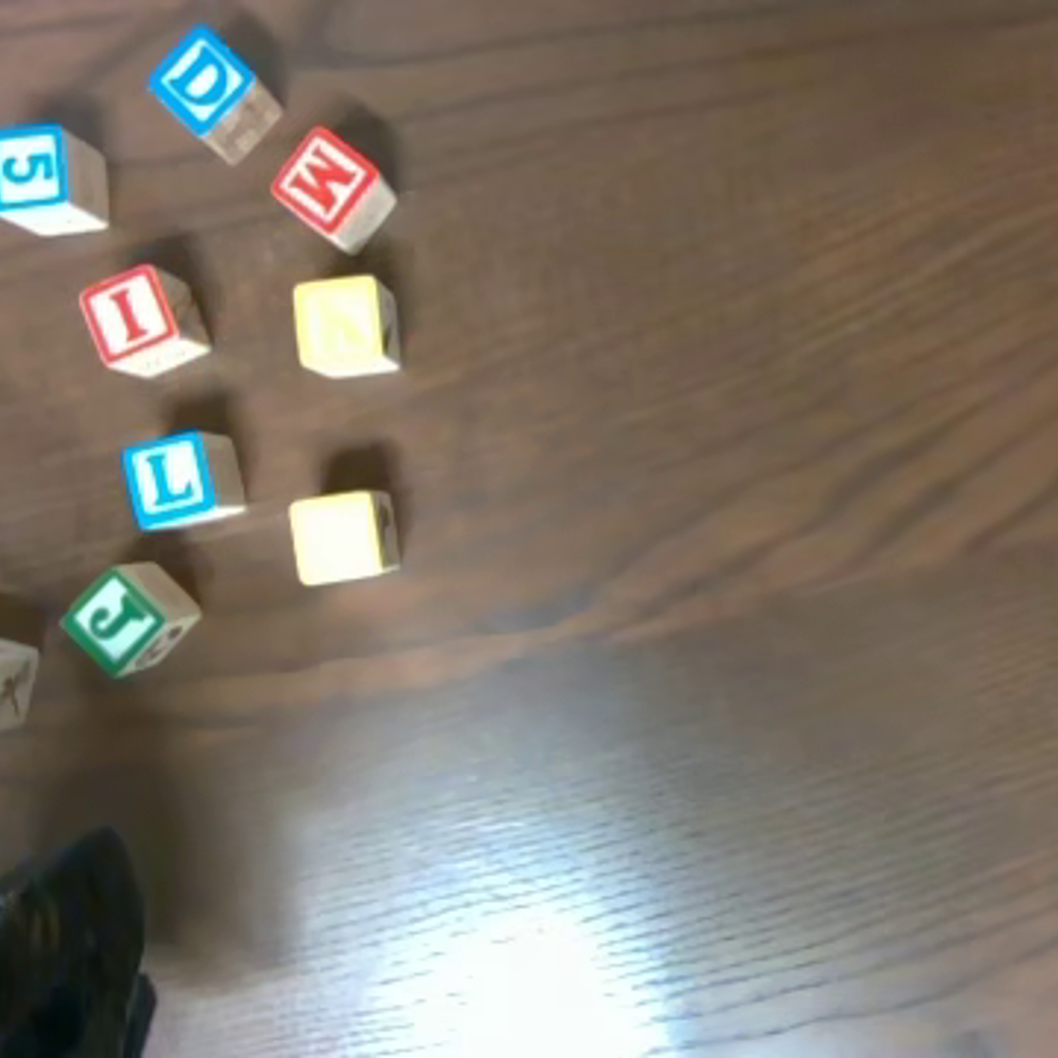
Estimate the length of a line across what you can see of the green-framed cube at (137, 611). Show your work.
True size ≈ 3.9 cm
Endpoints: (91, 658), (170, 579)
Size in the image = √((170 − 91)² + (658 − 579)²) = 112 px
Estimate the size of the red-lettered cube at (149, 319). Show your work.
True size ≈ 3.9 cm
Endpoints: (94, 342), (195, 301)
Size in the image = √((195 − 94)² + (342 − 301)²) = 109 px
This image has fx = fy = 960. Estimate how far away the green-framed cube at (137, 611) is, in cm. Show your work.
Depth = focal length × true size / size in the image = 960 × 3.9 / 112 = 33.4 cm
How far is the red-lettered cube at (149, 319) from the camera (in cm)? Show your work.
Depth = focal length × true size / size in the image = 960 × 3.9 / 109 = 34.3 cm
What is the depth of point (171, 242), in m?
0.379
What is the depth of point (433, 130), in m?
0.374
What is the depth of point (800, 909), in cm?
37.3
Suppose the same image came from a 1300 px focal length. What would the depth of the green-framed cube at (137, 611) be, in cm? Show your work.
Depth = focal length × true size / size in the image = 1300 × 3.9 / 112 = 45.3 cm
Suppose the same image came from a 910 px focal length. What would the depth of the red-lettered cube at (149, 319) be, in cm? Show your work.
Depth = focal length × true size / size in the image = 910 × 3.9 / 109 = 32.6 cm
